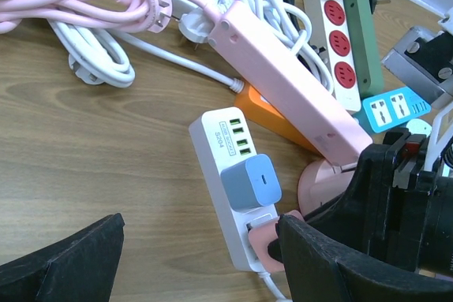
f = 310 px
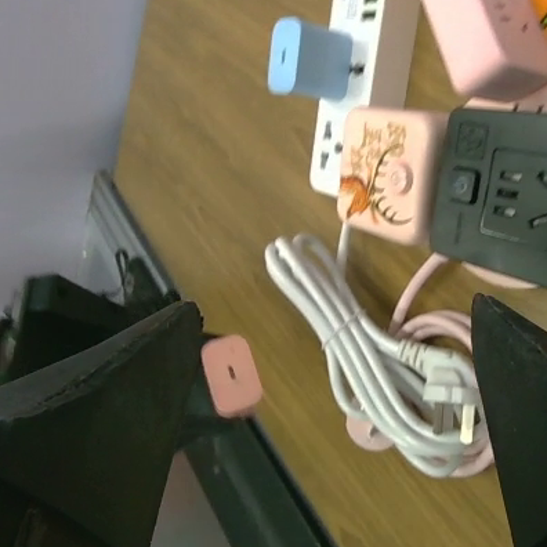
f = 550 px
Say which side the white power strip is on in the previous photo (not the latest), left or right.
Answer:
Right.
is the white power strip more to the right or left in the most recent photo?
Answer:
Right.
